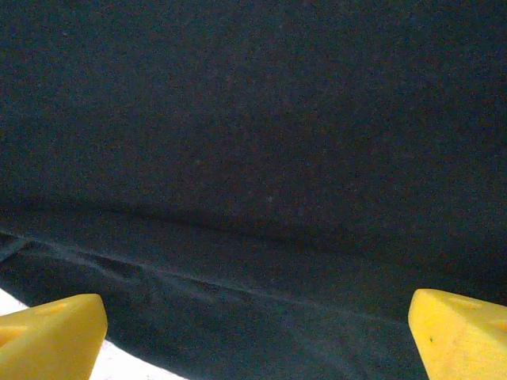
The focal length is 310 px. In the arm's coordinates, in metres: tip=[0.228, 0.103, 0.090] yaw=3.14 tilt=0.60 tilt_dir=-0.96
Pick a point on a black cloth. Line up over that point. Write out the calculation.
Black cloth: pixel (291, 162)
Going straight down, the gripper lands at: (307, 264)
Offset right in the image: about -0.008 m
Offset up in the image: about 0.053 m
Image right, in the arm's axes = (cos(yaw), sin(yaw)) = (cos(3.14), sin(3.14)) = (-1.000, 0.002)
Image up, in the arm's axes = (-sin(yaw), cos(yaw)) = (-0.002, -1.000)
Move = offset right * image right + offset up * image up = -0.008 * (-1.000, 0.002) + 0.053 * (-0.002, -1.000) = (0.008, -0.053) m
New position = tip + move = (0.228, 0.103) + (0.008, -0.053) = (0.236, 0.050) m
Distance to move = sqrt(0.008^2 + (-0.053)^2) = 0.054 m
Lined up already (within 0.02 m)? 0.054 >= 0.02, so no
